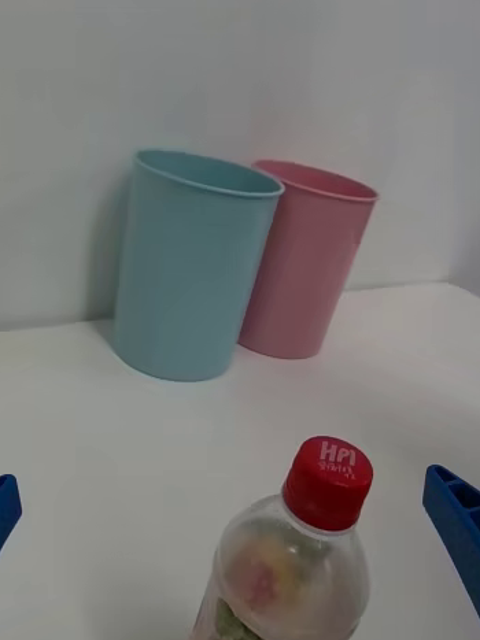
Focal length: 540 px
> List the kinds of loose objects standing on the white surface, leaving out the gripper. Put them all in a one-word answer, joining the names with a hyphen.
bins-bottle
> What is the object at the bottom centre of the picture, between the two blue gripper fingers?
a clear bottle with a red cap
> please estimate depth for pixel column 274, row 532
Report lengths in cm. No need to be exact. Don't use digits.
Twenty-one centimetres.
> Given pixel column 147, row 417 and pixel column 301, row 455, return the one farther from the camera.
Pixel column 147, row 417.
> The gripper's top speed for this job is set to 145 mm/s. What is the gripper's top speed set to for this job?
The gripper's top speed is set to 145 mm/s.
> Give me the depth of pixel column 199, row 56. Report lengths in cm. No need to be exact. Don't use digits.
Sixty centimetres.
> Can you tell how far the bottle near column 273, row 625 is from the camera (cm)? No need to be exact. Don't use digits.
Twenty-one centimetres.
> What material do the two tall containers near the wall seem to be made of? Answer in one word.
Plastic
